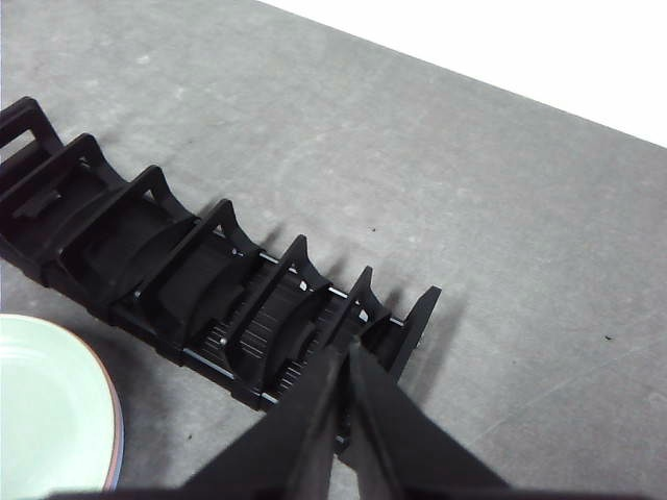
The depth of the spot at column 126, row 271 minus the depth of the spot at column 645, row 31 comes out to -12.7 cm.
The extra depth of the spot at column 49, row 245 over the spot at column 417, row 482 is 31.9 cm.
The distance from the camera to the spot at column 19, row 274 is 40.2 cm.
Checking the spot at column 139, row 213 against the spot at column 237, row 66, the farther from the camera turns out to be the spot at column 237, row 66.
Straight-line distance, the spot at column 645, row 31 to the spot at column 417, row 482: 58.1 cm.
